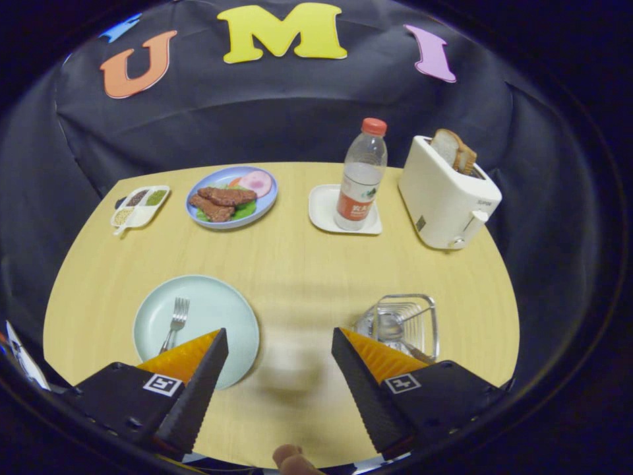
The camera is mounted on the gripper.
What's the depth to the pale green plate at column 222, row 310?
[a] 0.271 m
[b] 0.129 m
[a]
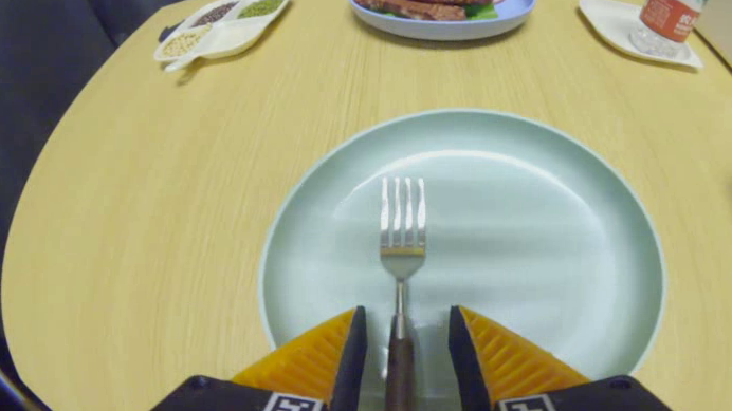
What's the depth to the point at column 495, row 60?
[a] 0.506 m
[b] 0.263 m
[b]
